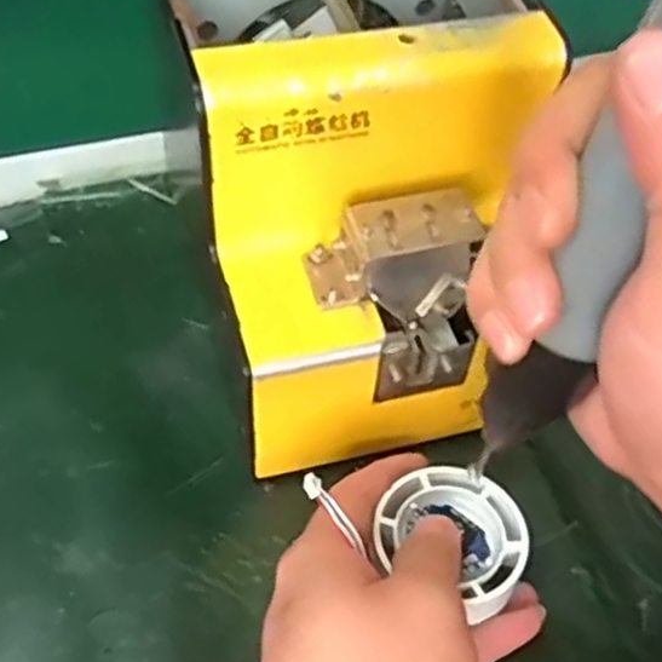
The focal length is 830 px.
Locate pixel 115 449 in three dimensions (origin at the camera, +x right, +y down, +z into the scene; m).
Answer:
(-0.087, 0.048, 0.335)

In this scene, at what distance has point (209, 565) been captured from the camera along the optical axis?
0.308 m

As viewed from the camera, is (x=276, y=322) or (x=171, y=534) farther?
(x=171, y=534)

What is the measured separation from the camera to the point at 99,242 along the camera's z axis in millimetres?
409

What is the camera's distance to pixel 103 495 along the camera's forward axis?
0.321 m

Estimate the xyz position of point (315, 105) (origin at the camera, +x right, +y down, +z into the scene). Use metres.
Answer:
(-0.005, -0.070, 0.266)

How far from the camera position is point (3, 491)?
0.323 metres

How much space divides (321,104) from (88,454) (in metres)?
0.166

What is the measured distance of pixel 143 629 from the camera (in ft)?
0.939

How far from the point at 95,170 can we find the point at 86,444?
6.60 inches

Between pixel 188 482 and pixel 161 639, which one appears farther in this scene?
pixel 188 482

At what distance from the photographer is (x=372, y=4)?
33.9 centimetres

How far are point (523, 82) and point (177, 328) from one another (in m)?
0.184

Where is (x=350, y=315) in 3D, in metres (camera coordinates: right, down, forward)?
(0.007, -0.005, 0.287)

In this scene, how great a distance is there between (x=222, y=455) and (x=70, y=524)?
64mm

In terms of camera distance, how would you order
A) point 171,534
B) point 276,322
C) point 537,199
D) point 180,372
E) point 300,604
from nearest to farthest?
point 537,199
point 300,604
point 276,322
point 171,534
point 180,372

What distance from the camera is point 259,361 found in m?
0.277

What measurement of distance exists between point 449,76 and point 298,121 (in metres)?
0.050

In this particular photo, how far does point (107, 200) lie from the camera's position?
424 mm

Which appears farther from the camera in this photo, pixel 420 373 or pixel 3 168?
pixel 3 168

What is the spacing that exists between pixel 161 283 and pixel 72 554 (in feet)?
0.458

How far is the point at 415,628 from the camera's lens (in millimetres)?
217

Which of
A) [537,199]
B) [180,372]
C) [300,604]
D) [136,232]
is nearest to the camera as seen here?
[537,199]
